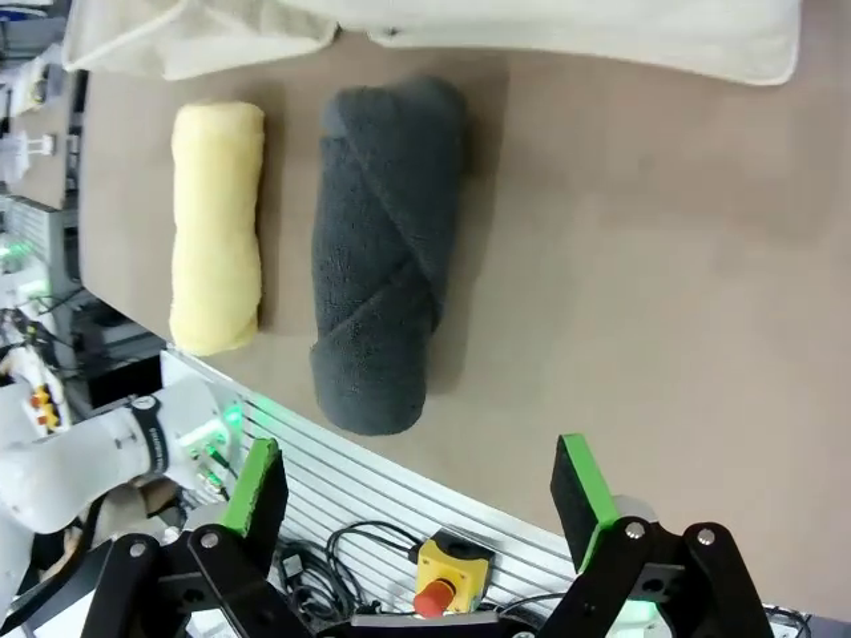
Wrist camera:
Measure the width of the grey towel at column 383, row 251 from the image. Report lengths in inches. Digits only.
3.2
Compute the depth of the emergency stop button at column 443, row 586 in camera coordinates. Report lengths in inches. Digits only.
19.5
